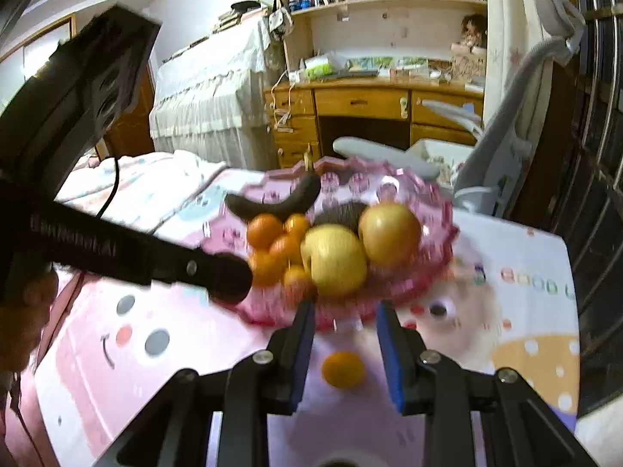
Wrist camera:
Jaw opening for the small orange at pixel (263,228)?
Something like 4.3 centimeters.
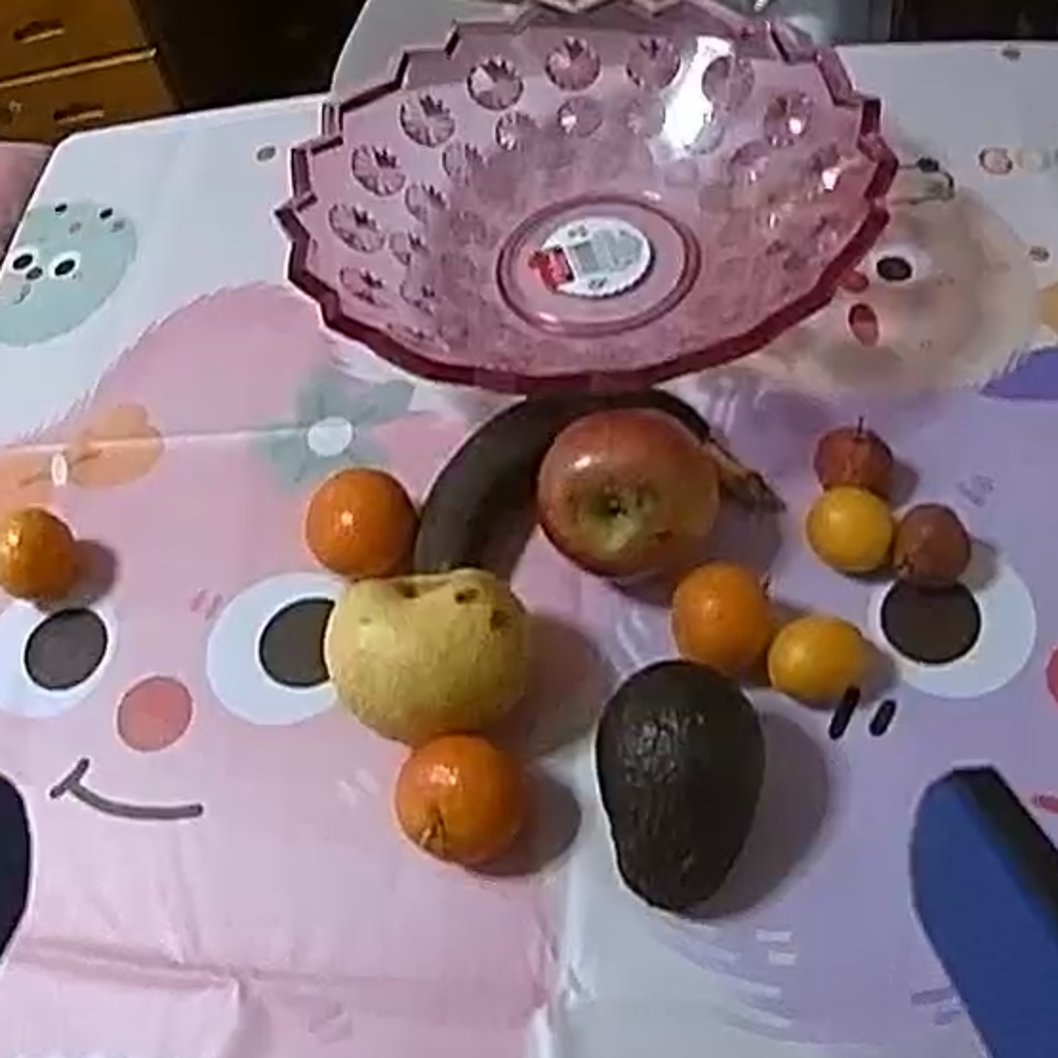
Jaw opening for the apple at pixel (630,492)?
Something like 6.8 centimeters.
